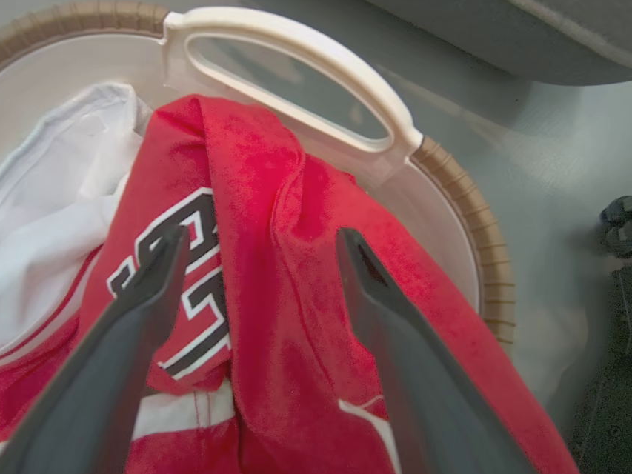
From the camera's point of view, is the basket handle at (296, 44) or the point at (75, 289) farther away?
point at (75, 289)
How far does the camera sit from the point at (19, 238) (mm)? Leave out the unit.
144
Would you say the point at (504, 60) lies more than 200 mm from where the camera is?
Yes
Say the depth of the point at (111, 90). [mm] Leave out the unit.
150
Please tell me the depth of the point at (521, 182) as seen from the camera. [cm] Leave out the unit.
36.5
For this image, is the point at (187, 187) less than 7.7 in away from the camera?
Yes
